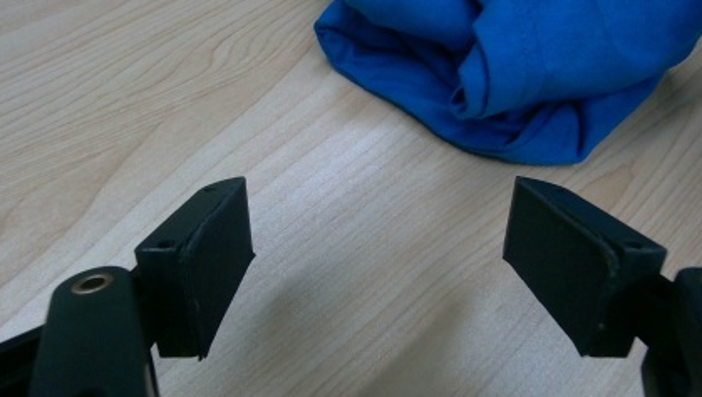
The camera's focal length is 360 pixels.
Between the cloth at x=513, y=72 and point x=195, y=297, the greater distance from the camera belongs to the cloth at x=513, y=72.
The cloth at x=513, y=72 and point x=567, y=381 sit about 3.7 in from each other.
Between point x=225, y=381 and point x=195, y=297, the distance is 1.9 in.
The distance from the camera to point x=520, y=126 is 5.6 in.
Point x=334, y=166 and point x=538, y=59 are 3.0 in apart.
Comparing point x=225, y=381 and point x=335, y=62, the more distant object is point x=335, y=62.
